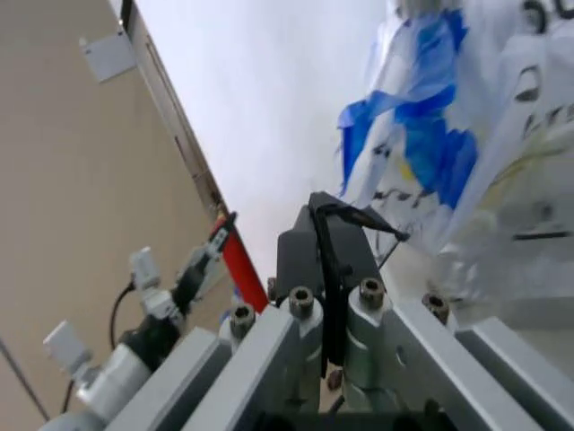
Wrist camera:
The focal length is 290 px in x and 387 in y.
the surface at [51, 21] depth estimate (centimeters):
183
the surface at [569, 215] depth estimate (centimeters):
29
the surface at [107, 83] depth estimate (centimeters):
197
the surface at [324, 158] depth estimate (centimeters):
61
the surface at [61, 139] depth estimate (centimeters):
181
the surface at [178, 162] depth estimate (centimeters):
220
